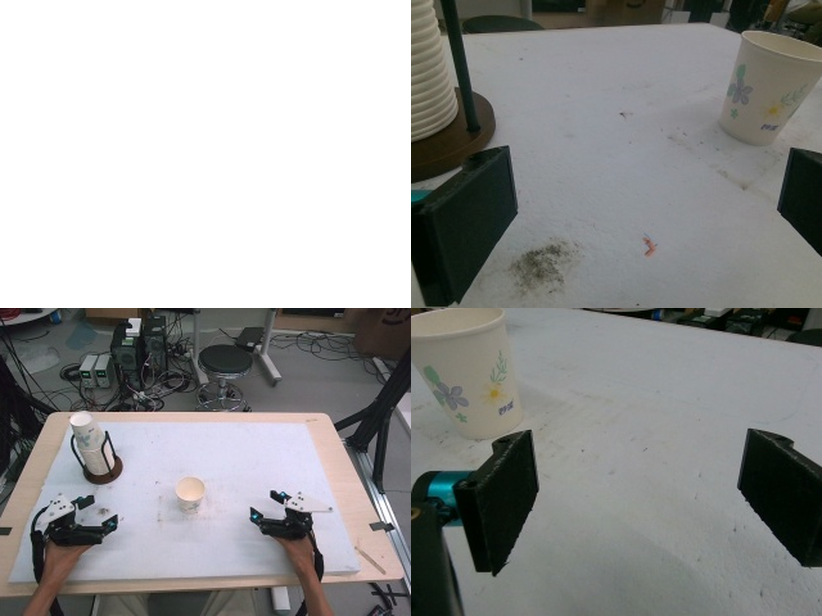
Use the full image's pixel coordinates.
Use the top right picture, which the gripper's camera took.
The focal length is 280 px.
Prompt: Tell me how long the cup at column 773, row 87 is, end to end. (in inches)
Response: 3.8 inches

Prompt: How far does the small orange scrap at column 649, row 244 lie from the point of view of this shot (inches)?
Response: 5.7 inches

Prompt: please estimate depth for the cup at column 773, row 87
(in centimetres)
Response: 20.8 centimetres

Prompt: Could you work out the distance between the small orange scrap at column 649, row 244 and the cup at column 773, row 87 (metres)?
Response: 0.153 metres

